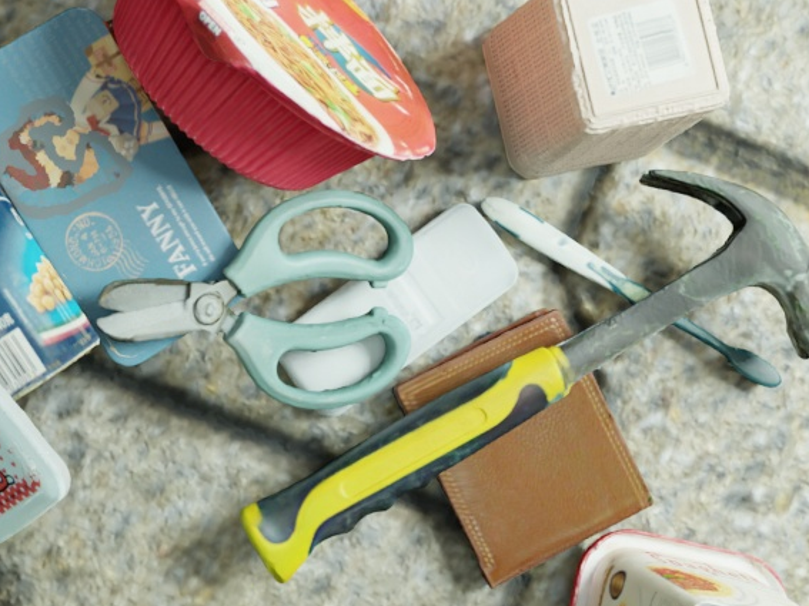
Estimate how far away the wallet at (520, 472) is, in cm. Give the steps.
Edges: (472, 343), (572, 547)
Real span parallel to the image plane: about 12.2 cm
Span in pixels = sqrt((572 - 472)^2 + (547 - 343)^2) = 227 px
Focal length: about 1310 px
Depth = focal length * real span / span in pixels = 1310 * 12.2 / 227 = 70.4 cm
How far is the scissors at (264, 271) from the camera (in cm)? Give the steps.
Edges: (95, 323), (404, 323)
Real span parallel to the image plane: about 15.4 cm
Span in pixels = 404 - 95 = 309 px
Depth = focal length * real span / span in pixels = 1310 * 15.4 / 309 = 65.3 cm
